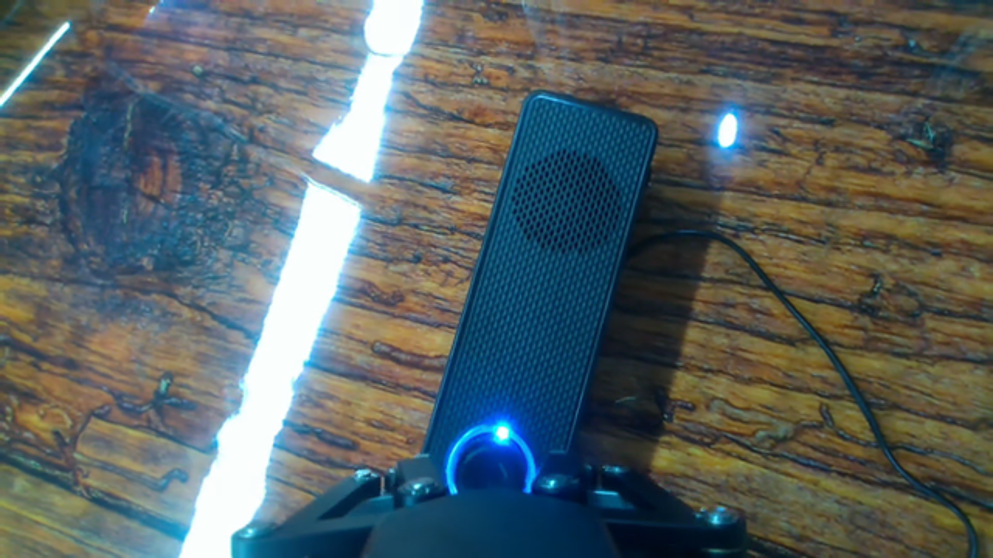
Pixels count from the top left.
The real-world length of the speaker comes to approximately 13.9 cm.
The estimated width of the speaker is 5.6 cm.
